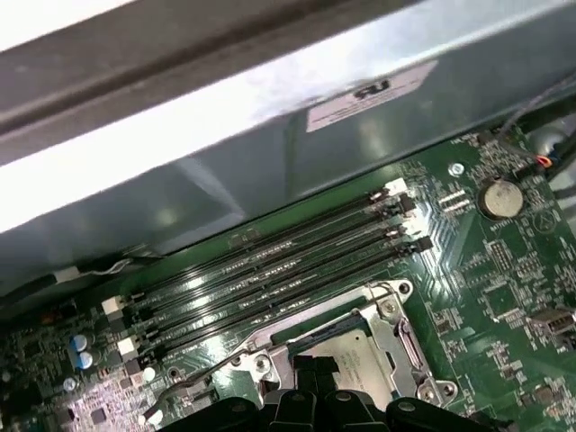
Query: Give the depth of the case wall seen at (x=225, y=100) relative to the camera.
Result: 3.9 cm
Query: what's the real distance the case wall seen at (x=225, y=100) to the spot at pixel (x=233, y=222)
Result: 13.9 cm
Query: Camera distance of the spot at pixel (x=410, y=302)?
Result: 18.5 cm
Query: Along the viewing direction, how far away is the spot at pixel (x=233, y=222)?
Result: 17.6 cm
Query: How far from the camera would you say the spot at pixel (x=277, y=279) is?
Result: 18.4 cm
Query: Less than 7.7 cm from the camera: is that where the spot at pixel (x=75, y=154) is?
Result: Yes
